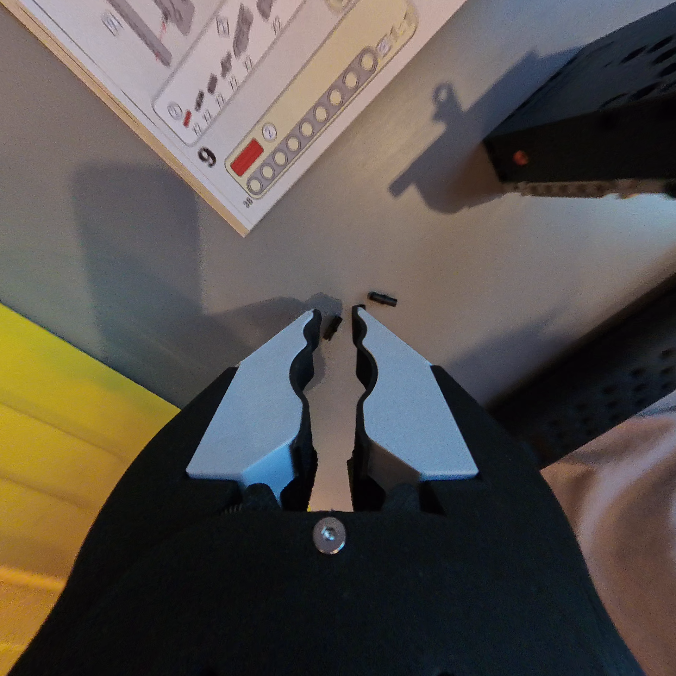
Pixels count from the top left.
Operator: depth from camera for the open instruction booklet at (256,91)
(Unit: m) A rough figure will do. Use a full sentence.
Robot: Seen from the camera, the open instruction booklet at (256,91) lies at a depth of 0.11 meters.
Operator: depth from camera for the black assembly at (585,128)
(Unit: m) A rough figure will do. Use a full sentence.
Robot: Seen from the camera, the black assembly at (585,128) lies at a depth of 0.09 meters.
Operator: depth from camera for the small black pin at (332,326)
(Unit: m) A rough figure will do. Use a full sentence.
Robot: Seen from the camera, the small black pin at (332,326) lies at a depth of 0.17 meters.
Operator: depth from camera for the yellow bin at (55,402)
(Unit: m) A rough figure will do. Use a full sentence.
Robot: Seen from the camera, the yellow bin at (55,402) lies at a depth of 0.12 meters.
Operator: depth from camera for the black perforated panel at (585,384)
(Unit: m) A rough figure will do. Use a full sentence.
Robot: Seen from the camera, the black perforated panel at (585,384) lies at a depth of 0.20 meters.
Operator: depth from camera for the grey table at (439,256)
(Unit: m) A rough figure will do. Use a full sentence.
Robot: Seen from the camera, the grey table at (439,256) lies at a depth of 0.16 meters.
